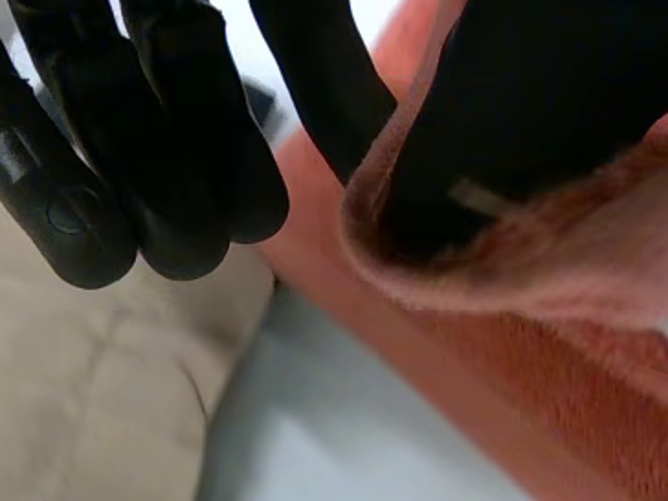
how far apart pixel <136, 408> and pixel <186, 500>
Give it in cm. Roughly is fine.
3
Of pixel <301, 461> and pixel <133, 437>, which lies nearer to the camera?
pixel <133, 437>
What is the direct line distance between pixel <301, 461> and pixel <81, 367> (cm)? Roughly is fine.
7
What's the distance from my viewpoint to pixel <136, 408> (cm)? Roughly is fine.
17
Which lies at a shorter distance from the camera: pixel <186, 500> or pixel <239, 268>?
pixel <186, 500>
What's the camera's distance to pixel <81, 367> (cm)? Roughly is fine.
17
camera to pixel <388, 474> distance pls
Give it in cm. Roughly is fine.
19
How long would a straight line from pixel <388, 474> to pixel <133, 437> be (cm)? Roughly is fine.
7
